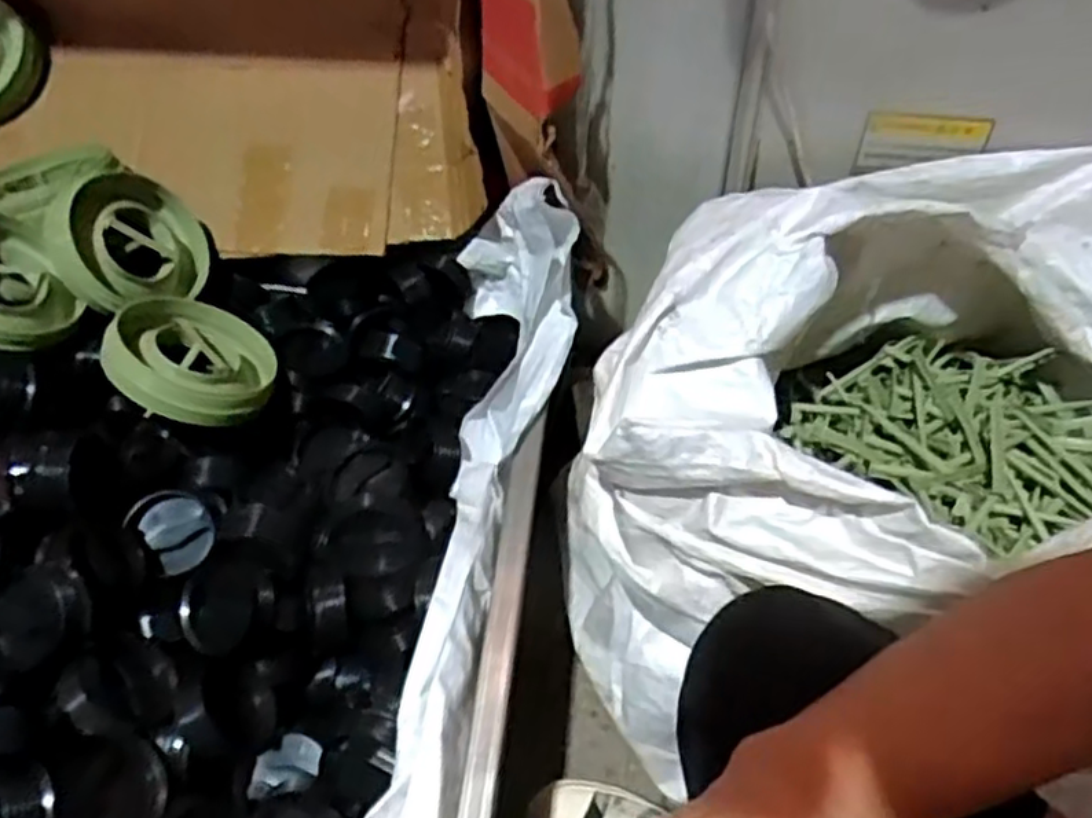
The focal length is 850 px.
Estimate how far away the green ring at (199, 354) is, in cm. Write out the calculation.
Edges: (99, 362), (278, 362)
Actual size ≈ 15.2 cm
Apparent size = 278 - 99 = 179 px
Depth = focal length × actual size / apparent size = 850 × 15.2 / 179 = 72.2 cm
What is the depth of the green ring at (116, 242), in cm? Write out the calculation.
Edges: (42, 242), (210, 242)
Actual size ≈ 15.6 cm
Apparent size = 210 - 42 = 168 px
Depth = focal length × actual size / apparent size = 850 × 15.6 / 168 = 78.9 cm
